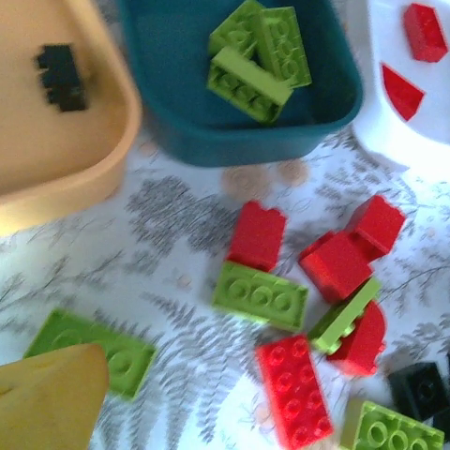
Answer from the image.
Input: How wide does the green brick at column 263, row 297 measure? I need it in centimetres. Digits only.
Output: 3
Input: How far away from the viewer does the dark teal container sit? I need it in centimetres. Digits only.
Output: 30
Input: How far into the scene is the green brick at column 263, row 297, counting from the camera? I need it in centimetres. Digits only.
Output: 25
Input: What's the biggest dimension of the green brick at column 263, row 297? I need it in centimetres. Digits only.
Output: 6
